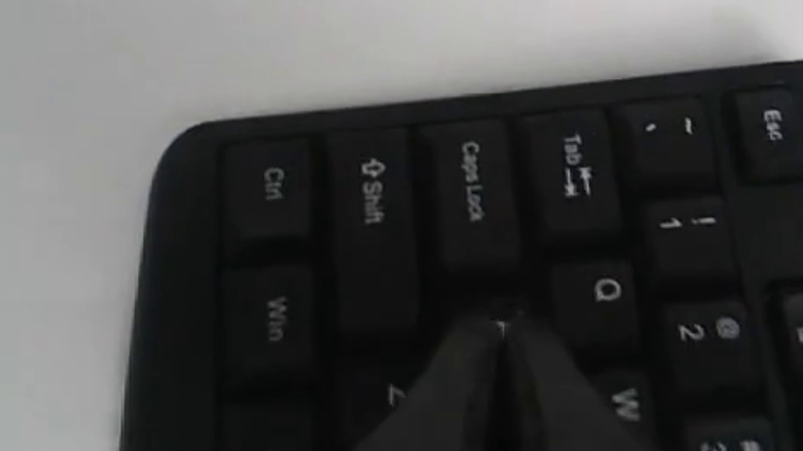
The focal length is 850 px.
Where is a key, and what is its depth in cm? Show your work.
Location: (370, 161)
Endpoints: (366, 131), (381, 334)
Span in pixels = sqrt((381 - 366)^2 + (334 - 131)^2) = 204 px
Physical span: about 3.9 cm
Distance from the camera = focal length * physical span / span in pixels = 850 * 3.9 / 204 = 16.2 cm
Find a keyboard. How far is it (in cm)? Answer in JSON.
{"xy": [691, 222], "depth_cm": 15.3}
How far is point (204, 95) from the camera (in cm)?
18.4
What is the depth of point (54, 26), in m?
0.19
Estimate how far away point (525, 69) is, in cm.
18.7
